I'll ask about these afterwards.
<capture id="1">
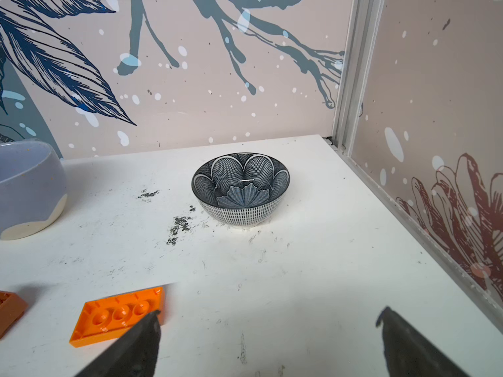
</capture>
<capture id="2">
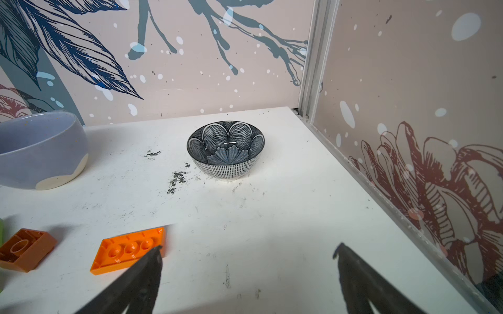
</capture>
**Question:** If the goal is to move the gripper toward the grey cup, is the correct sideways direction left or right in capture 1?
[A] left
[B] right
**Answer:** [A]

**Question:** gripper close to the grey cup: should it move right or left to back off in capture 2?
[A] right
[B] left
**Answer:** [A]

